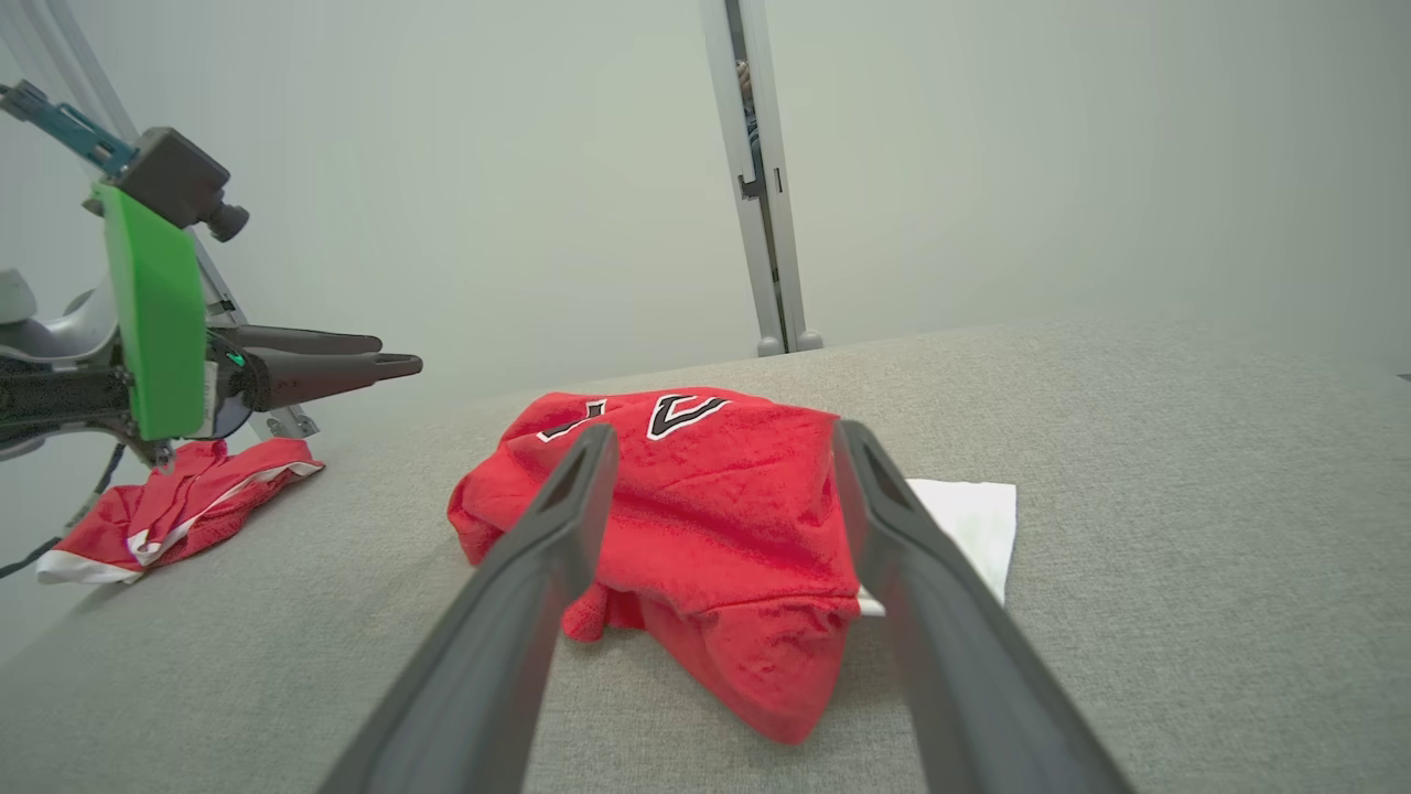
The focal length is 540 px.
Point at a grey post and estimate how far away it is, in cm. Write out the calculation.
Location: (761, 221)
Edge pixels: (730, 179), (786, 169)
Span in the image = √((786 - 730)² + (179 - 169)²) = 57 px
Physical span ≈ 8.4 cm
Distance = focal length · physical span / span in the image = 540 · 8.4 / 57 = 79.6 cm
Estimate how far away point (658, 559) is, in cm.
22.9
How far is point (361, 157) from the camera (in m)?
0.857
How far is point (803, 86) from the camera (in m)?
0.751
